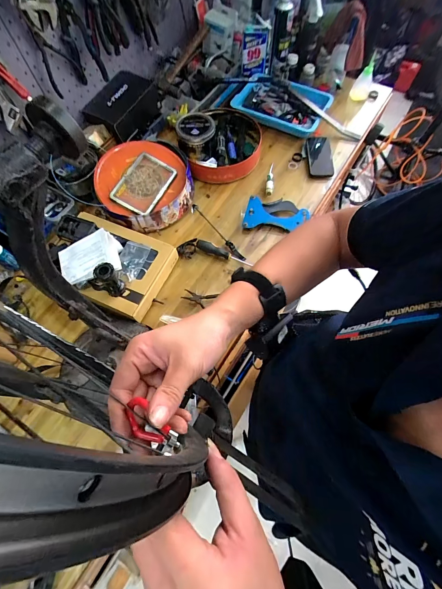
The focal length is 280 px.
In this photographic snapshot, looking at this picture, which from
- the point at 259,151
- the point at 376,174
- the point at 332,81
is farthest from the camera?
the point at 376,174

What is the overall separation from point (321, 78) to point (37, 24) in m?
1.075

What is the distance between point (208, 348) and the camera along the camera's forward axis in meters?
0.259

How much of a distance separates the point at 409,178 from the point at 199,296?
1916mm

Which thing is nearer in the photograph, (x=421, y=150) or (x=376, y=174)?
(x=421, y=150)

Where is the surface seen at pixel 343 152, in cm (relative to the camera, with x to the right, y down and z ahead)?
(44.4, -51.5, 102.4)

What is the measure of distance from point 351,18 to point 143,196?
1057mm

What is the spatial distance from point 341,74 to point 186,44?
0.659 m

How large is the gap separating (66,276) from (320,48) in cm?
133.5

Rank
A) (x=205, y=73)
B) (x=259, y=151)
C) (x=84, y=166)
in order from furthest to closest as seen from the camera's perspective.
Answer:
1. (x=205, y=73)
2. (x=259, y=151)
3. (x=84, y=166)

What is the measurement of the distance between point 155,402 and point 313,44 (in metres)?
1.507

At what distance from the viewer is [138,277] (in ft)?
2.459

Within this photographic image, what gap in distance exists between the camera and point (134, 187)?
834mm

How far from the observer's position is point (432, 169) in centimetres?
214.8

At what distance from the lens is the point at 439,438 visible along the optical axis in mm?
178

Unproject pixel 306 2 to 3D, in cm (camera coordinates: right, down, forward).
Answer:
(32.7, -111.4, 107.9)

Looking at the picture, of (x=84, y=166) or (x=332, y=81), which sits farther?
(x=332, y=81)

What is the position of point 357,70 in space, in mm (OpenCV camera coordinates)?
(588, -963, 1217)

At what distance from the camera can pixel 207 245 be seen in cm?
81.3

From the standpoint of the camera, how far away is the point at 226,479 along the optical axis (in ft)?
0.660

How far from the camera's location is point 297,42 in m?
1.140

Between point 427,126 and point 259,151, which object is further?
point 427,126

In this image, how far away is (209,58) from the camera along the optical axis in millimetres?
1097
